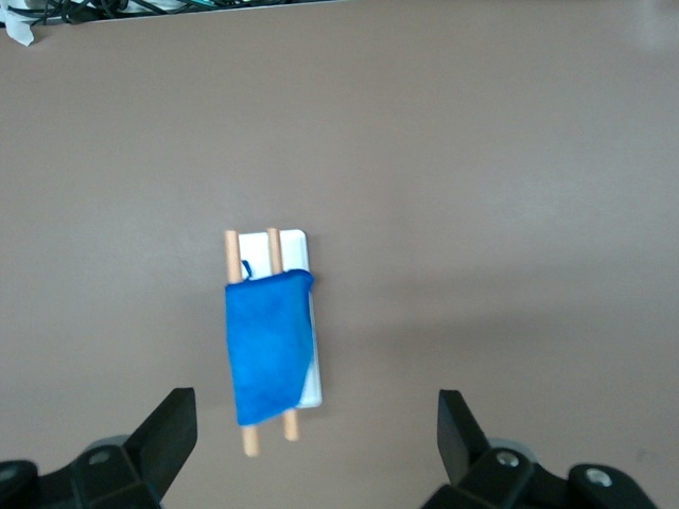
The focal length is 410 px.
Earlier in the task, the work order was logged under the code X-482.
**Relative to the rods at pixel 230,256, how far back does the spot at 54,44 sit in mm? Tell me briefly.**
The spot at 54,44 is farther by 123 mm.

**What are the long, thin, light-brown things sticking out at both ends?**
Two wooden rods

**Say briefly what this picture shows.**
It shows a blue cloth draped over a pair of wooden rods and a white flat object on a plain surface, with black gripper fingers in the near corners.

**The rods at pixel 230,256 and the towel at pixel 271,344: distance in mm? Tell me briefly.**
Estimated: 104 mm.

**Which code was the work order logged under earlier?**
The work order was logged under X-482.

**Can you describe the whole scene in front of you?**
A blue cloth lies over two light wooden rods and a flat white object with rounded corners, all on a plain greyish-beige surface. My two black gripper fingers show at the bottom corners of the view. Some dark cables are bunched up at the top left, beyond the edge of the surface.

